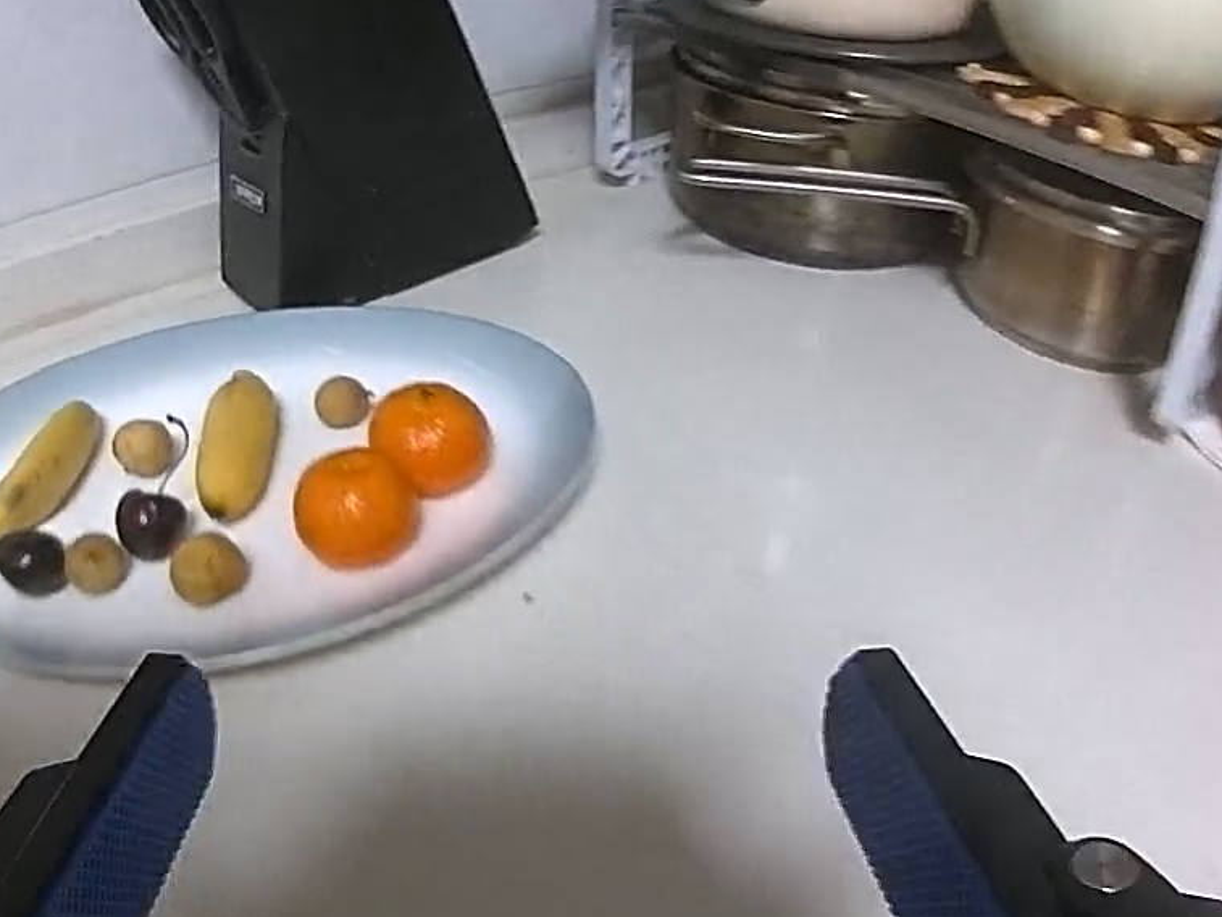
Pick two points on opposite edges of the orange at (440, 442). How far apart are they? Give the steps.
Actual span ~ 4.8 cm
Endpoints: (388, 392), (477, 477)
Span in the image = sqrt((477 - 388)**2 + (477 - 392)**2) = 123 px
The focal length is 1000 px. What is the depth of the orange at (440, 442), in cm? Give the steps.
Distance from the camera = focal length * actual span / span in the image = 1000 * 4.8 / 123 = 39.0 cm
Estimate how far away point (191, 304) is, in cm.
55.6
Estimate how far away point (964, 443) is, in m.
0.421
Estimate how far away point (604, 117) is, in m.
0.628
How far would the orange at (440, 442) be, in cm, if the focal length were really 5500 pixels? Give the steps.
Distance from the camera = focal length * actual span / span in the image = 5500 * 4.8 / 123 = 214.6 cm
